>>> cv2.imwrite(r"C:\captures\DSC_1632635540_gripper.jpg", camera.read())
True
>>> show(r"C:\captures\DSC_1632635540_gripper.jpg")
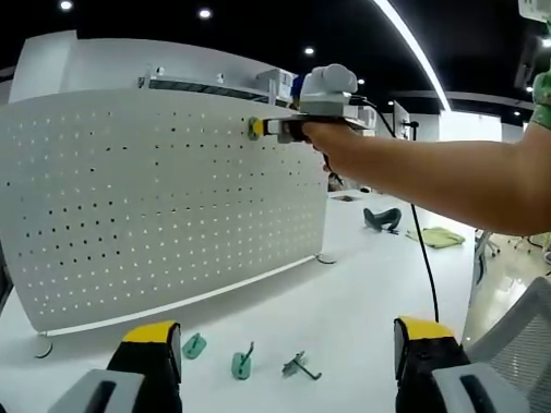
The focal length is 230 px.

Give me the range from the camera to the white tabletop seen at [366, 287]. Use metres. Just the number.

0.46

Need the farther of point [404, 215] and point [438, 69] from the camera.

point [438, 69]

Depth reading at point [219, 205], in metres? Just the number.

0.40

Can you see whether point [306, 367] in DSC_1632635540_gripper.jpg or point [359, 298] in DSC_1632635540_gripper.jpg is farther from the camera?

point [359, 298] in DSC_1632635540_gripper.jpg

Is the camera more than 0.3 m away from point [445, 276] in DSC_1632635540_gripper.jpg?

Yes

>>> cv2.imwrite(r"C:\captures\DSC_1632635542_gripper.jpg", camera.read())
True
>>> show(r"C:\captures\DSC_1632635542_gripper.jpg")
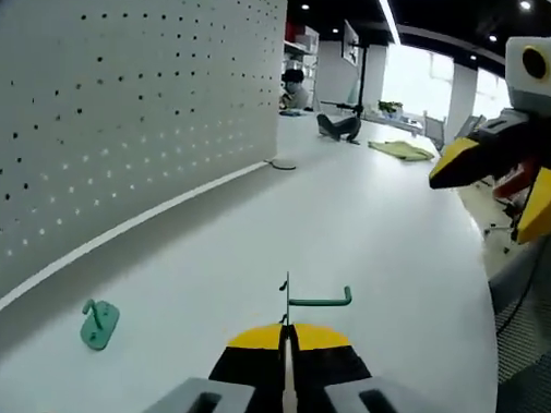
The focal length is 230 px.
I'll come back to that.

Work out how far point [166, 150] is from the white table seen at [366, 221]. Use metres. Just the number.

0.28

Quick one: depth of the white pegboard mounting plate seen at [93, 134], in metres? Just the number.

0.18

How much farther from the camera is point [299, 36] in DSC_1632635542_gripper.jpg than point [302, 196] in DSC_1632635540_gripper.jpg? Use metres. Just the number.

3.22

